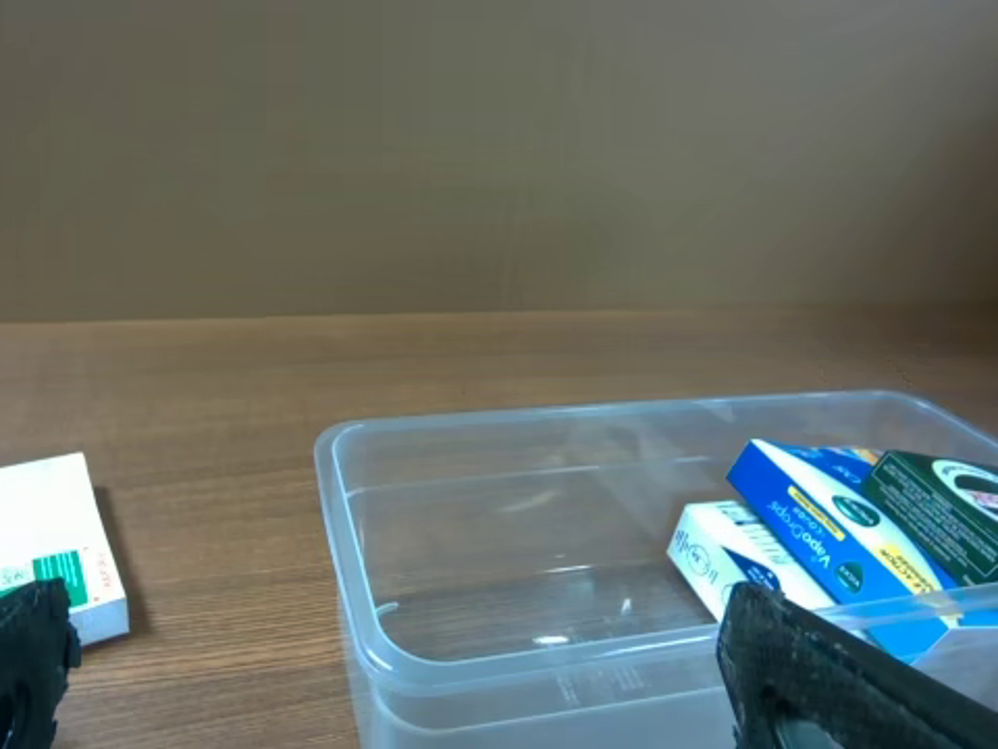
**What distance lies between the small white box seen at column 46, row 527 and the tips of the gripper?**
Something like 28.3 cm.

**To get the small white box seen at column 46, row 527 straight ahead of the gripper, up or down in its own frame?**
Shift down.

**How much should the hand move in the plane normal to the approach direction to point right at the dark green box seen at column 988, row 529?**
Move the gripper 22.8 cm to the right and 9.5 cm down.

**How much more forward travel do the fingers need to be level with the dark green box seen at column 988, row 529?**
13.6 cm forward.

